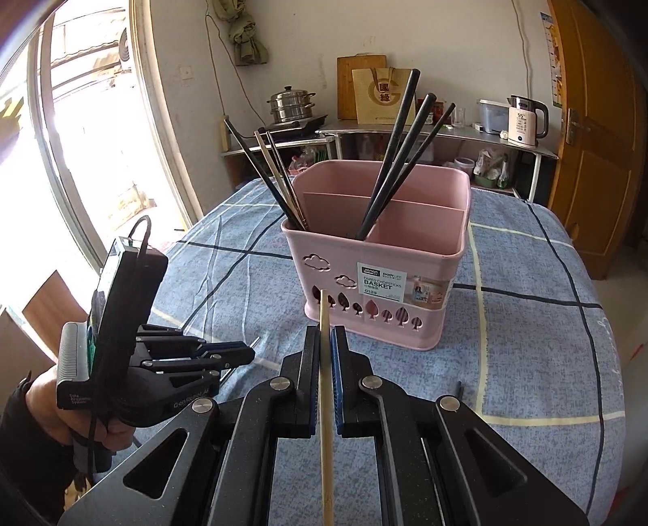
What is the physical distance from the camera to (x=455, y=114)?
102.8cm

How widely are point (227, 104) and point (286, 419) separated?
170.8 cm

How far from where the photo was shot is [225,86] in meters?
1.163

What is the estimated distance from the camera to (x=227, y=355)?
19.7 centimetres

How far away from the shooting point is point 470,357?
0.193m

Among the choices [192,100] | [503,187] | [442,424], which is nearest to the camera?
[442,424]

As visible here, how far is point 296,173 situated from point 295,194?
3.835 ft

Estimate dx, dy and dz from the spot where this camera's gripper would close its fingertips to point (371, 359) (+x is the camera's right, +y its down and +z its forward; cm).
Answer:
(4.4, 4.3, 8.7)

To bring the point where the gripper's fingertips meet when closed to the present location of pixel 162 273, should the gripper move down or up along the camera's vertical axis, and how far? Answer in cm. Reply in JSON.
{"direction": "up", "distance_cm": 3.6}

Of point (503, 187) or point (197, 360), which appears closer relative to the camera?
point (197, 360)

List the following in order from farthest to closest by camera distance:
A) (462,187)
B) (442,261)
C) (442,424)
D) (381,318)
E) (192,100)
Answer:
(192,100) → (381,318) → (462,187) → (442,261) → (442,424)

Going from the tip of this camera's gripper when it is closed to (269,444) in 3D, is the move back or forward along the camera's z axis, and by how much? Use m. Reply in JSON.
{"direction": "back", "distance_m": 0.076}

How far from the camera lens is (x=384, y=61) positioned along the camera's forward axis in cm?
102.6

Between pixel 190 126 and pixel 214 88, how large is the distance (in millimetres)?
308

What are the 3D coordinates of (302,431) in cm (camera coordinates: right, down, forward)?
(-0.6, 4.8, 6.4)

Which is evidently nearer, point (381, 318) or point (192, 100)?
point (381, 318)

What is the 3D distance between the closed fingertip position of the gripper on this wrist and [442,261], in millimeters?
91

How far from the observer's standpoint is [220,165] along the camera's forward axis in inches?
53.43

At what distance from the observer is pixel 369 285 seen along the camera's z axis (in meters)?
0.197

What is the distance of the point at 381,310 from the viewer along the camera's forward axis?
0.213m

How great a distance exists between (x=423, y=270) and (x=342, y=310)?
0.100 metres

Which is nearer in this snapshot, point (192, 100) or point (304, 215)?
point (304, 215)

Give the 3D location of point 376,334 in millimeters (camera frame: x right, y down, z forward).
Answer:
(52, 61, 232)

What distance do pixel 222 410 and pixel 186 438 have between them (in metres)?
0.020

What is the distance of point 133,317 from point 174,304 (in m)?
0.238

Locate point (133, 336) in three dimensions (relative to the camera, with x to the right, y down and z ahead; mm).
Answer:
(-104, 36, 106)

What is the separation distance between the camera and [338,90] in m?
1.246
